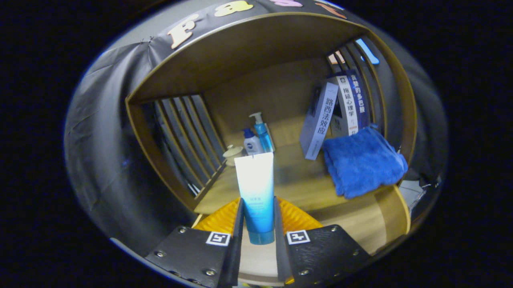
Query: Is the white-and-blue tube seen at 256,191 more remote from the camera than the blue pump bottle seen at 262,134? Yes or no?
Result: no
Query: Which one is less deep in the scene, the pale round lidded jar seen at 234,153 or the spot at 173,137? Tell me briefly.
Result: The spot at 173,137, I think.
Query: i need the depth for the spot at 302,233
Tell me briefly.
Result: About 0.061m.
Query: Depth of the spot at 275,166 from the viewer? Answer in a sentence.
Result: The depth is 0.403m.
